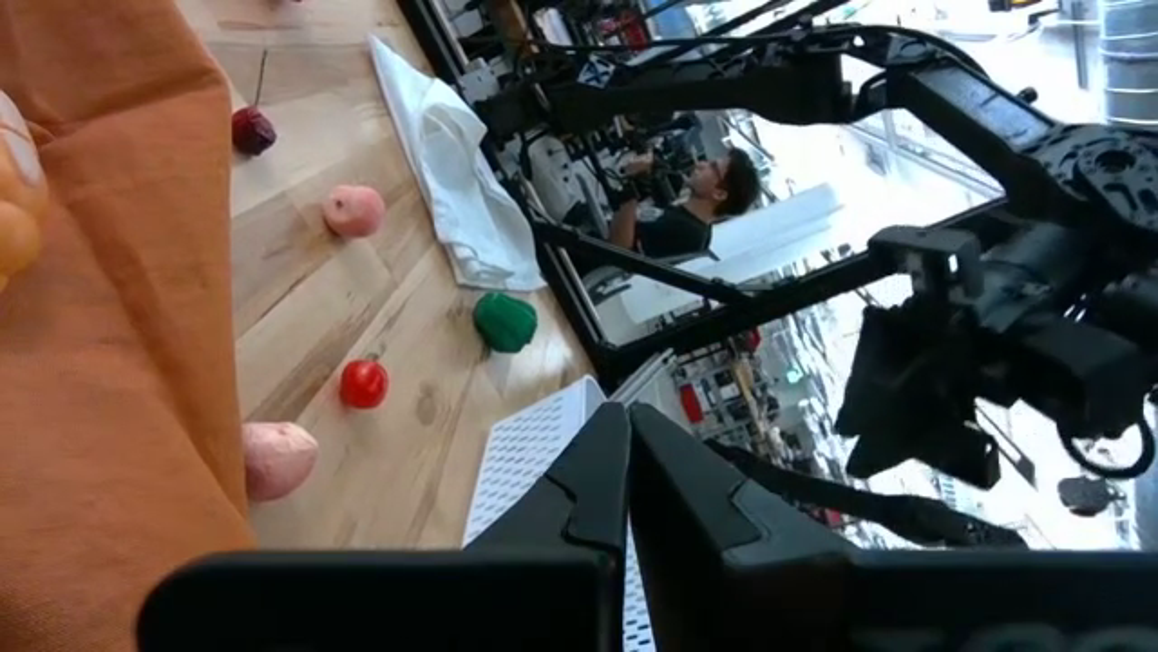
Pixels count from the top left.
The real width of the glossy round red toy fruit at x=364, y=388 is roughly 23 mm.
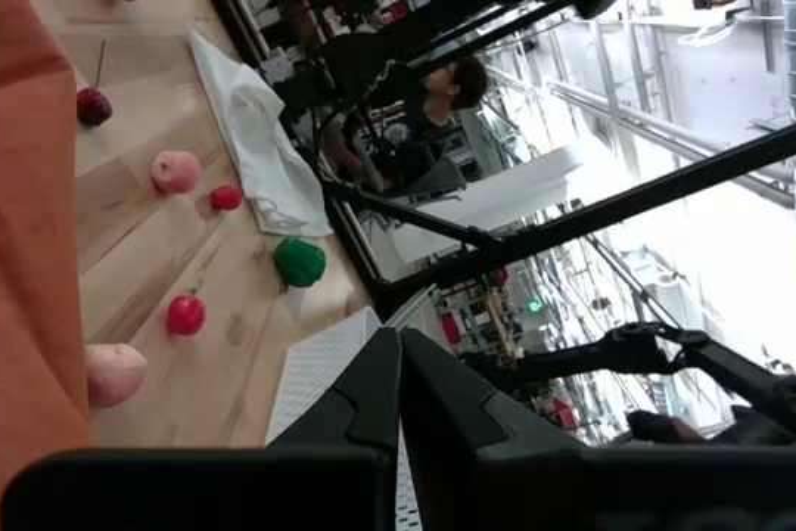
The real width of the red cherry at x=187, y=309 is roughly 23 mm.
